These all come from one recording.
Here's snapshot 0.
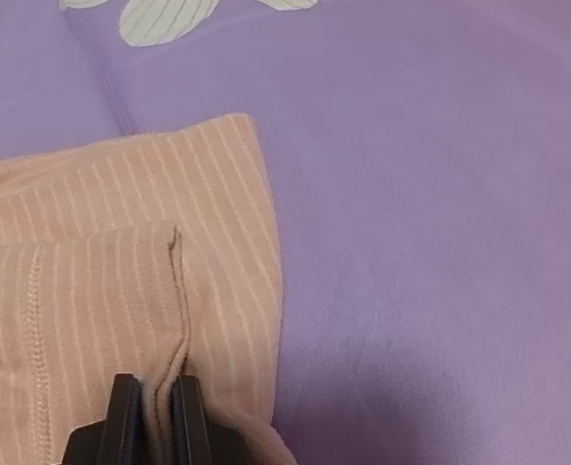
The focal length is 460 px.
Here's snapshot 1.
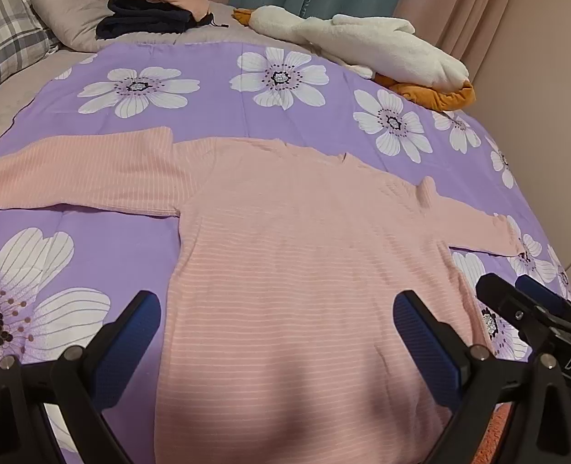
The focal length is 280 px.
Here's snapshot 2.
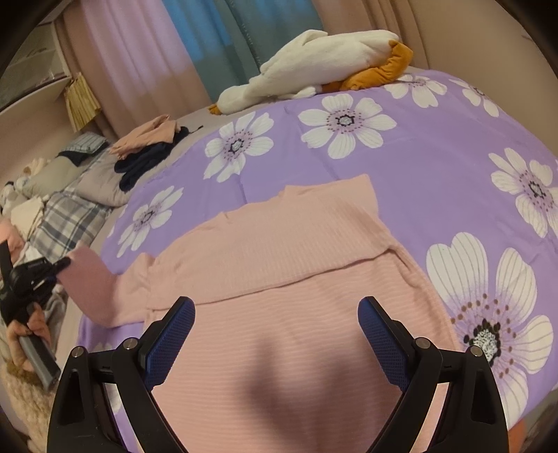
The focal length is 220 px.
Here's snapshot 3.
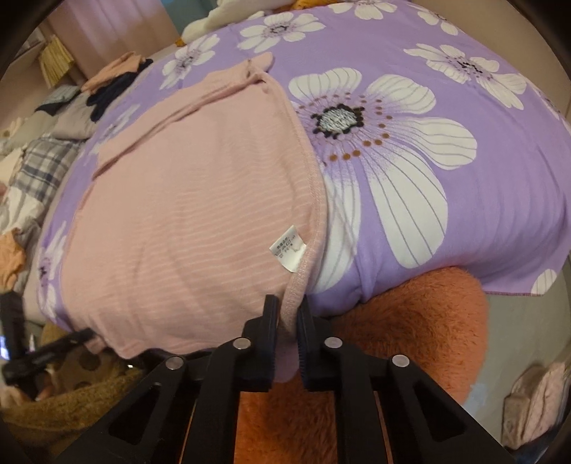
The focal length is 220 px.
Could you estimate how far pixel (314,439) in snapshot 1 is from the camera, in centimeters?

Around 17.2 centimeters

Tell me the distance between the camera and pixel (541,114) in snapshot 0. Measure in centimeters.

Around 19.1 centimeters

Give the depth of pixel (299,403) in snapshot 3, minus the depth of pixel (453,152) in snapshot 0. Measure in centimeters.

-6.0 centimeters

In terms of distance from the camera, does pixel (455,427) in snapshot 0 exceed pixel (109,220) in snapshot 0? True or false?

False

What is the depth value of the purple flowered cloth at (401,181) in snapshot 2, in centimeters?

Around 28.9 centimeters

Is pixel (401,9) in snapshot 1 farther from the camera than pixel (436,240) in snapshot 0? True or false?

True

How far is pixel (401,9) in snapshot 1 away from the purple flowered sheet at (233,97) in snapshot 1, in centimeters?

Around 127.0 centimeters

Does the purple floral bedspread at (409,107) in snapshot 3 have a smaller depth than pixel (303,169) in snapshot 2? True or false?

True

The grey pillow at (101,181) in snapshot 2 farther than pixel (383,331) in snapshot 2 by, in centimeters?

Around 61.6 centimeters

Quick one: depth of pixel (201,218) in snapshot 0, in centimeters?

Around 13.8 centimeters

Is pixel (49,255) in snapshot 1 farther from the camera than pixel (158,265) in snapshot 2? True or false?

False

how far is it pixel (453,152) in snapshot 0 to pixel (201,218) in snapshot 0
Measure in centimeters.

Around 10.3 centimeters

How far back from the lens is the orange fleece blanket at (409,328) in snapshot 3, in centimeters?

Around 11.4 centimeters

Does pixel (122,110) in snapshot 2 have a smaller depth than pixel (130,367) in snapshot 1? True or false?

False

